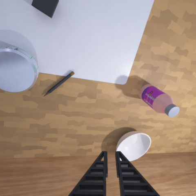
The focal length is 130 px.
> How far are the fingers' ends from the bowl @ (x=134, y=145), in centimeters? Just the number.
39.4
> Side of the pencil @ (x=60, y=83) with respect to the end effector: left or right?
left
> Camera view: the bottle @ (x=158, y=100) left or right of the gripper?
right
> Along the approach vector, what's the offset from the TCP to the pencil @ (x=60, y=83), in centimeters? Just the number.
19.5
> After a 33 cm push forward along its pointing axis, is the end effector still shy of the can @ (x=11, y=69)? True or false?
false
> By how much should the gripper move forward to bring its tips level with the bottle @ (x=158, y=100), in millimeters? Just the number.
198
